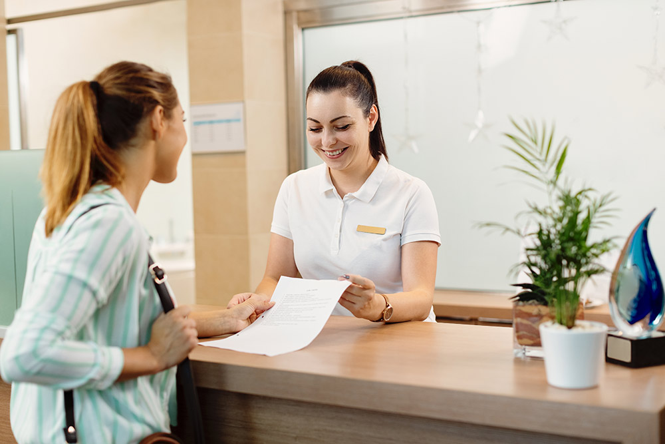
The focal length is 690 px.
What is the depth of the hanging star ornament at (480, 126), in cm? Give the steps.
Edges: (483, 111), (468, 142)
True size ≈ 18.5 cm
Apparent size = √((483 − 468)² + (142 − 111)²) = 34 px
Depth = focal length × true size / apparent size = 690 × 18.5 / 34 = 375.4 cm
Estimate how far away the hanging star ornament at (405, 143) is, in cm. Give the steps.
Edges: (395, 137), (419, 137)
True size ≈ 13.7 cm
Apparent size = 419 − 395 = 24 px
Depth = focal length × true size / apparent size = 690 × 13.7 / 24 = 393.9 cm
